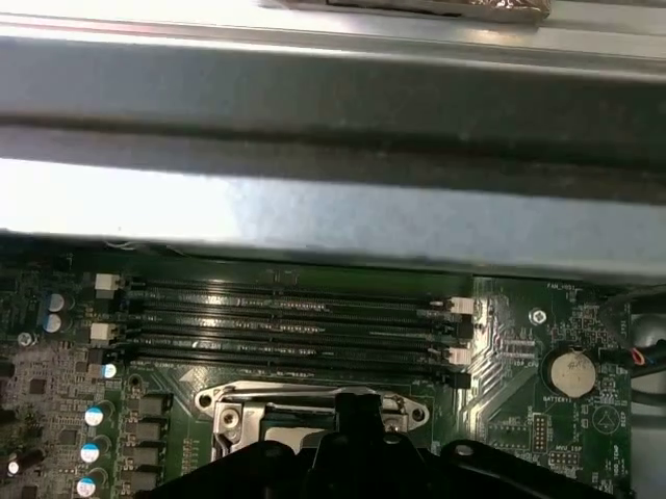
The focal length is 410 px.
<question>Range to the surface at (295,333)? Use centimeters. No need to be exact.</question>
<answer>about 18 cm</answer>
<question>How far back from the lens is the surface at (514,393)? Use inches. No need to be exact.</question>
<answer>about 7 in</answer>
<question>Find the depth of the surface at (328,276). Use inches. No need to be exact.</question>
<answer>about 7 in</answer>
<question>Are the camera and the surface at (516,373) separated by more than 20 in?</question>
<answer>no</answer>
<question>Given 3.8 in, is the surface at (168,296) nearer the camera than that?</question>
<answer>no</answer>
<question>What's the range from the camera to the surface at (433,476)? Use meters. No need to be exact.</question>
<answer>about 0.09 m</answer>
